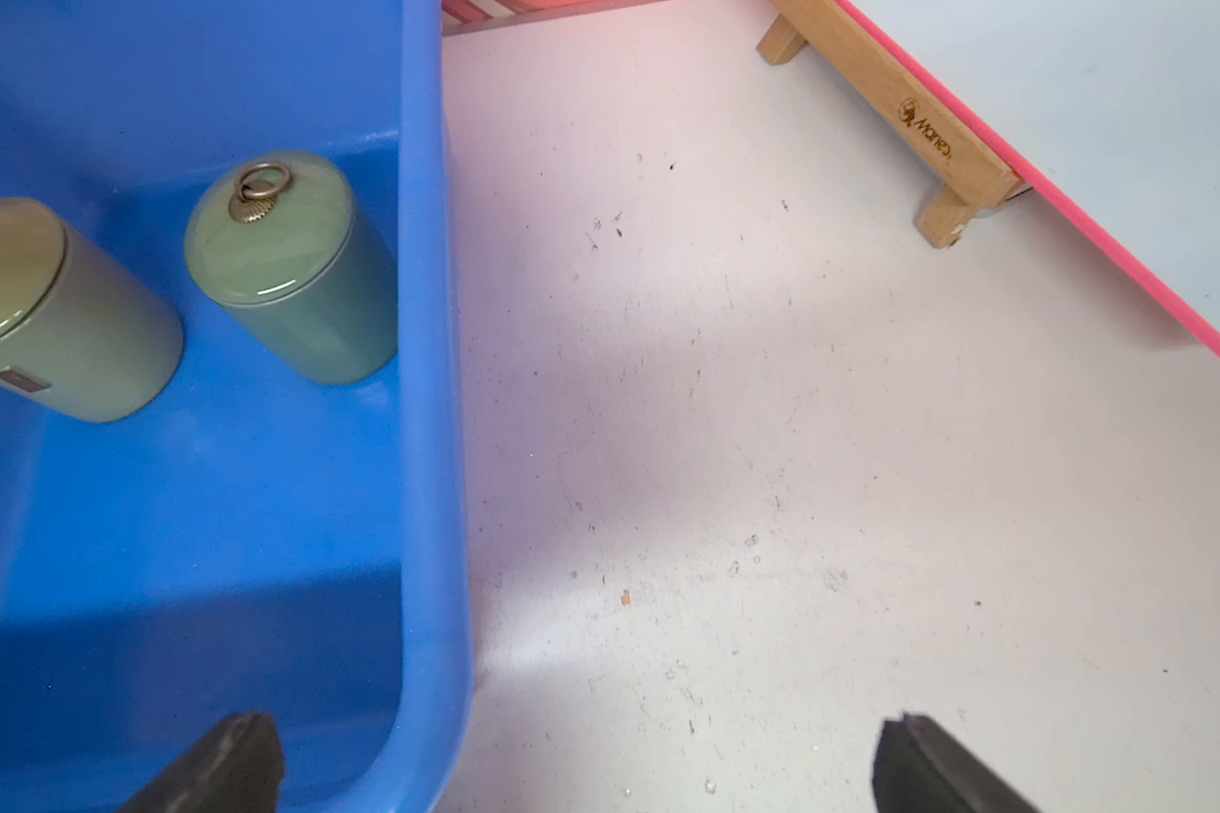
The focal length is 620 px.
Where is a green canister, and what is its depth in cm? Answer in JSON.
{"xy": [288, 254], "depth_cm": 27.5}
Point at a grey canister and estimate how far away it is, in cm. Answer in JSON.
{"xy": [17, 301], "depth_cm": 28.1}
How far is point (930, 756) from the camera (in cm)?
8.3
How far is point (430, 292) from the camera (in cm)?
21.4
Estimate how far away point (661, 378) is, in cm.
32.8
